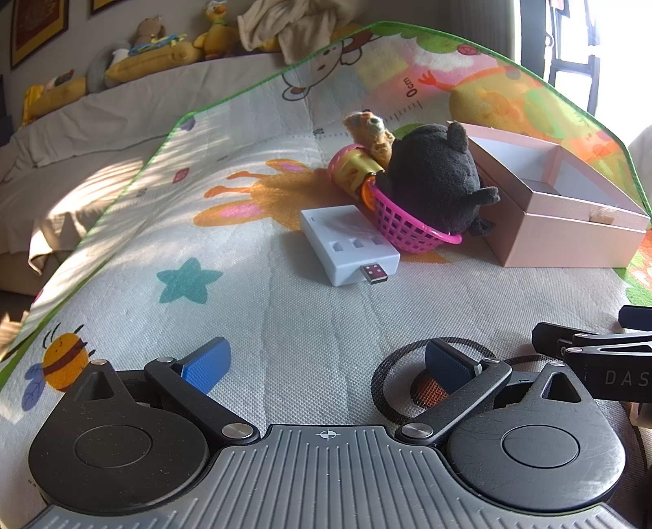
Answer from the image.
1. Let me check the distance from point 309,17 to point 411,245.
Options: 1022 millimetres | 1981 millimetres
1022 millimetres
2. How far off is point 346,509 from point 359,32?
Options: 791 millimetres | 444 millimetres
791 millimetres
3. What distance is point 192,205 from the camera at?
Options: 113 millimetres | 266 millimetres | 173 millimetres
266 millimetres
